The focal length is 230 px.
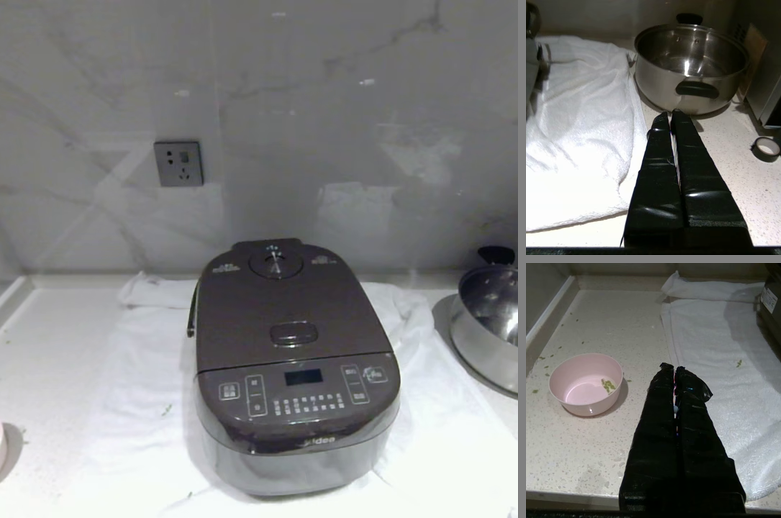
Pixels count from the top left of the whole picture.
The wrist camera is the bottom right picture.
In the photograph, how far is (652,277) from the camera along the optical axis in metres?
0.67

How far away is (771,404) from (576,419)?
31.7 cm

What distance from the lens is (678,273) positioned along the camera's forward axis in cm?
65.7

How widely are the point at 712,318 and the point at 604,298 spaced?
295 mm

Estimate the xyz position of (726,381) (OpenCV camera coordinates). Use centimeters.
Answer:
(13.1, -1.6, 42.5)

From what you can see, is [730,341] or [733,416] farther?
[730,341]

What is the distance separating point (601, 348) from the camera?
49.2 centimetres

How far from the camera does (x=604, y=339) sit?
0.51m

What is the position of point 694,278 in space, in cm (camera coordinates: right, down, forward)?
(11.3, -31.5, 66.1)

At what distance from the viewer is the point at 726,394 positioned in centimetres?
40.4

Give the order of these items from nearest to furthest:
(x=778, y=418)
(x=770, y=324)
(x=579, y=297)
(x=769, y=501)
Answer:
(x=769, y=501)
(x=778, y=418)
(x=770, y=324)
(x=579, y=297)

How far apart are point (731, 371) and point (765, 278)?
38.1 cm

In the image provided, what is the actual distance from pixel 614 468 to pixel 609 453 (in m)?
0.02

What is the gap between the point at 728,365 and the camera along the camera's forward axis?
45.4 cm

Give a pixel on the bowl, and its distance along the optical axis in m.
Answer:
[586, 383], 0.417 m

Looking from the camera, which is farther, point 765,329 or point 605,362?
point 765,329

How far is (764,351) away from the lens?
1.567ft

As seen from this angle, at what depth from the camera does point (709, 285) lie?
624 millimetres
